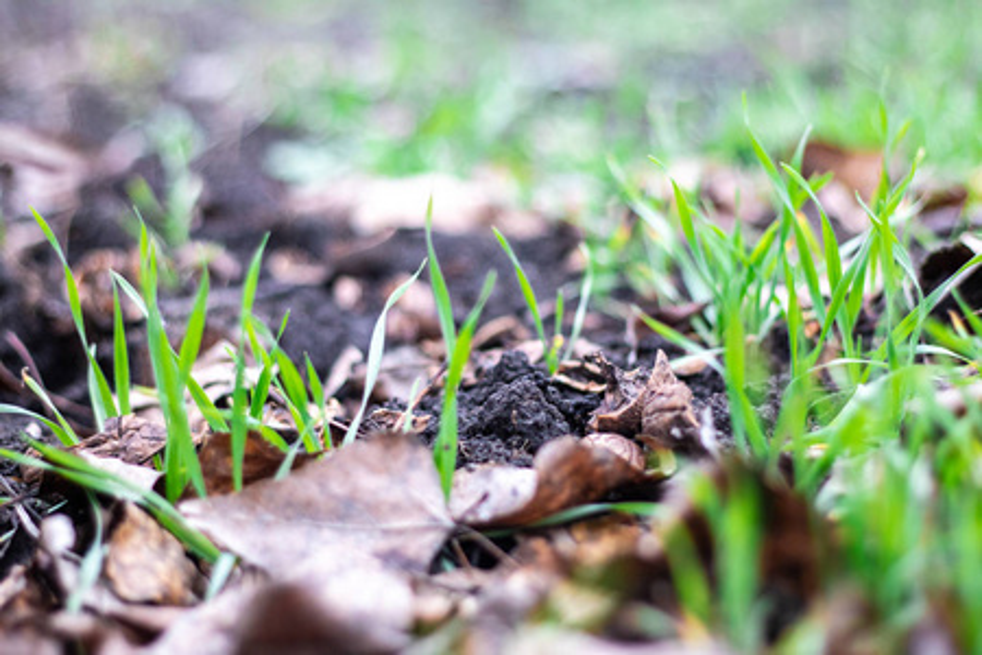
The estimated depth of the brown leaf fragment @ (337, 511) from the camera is 14.9 inches.
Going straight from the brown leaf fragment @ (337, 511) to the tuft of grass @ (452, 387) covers 1.9 inches.
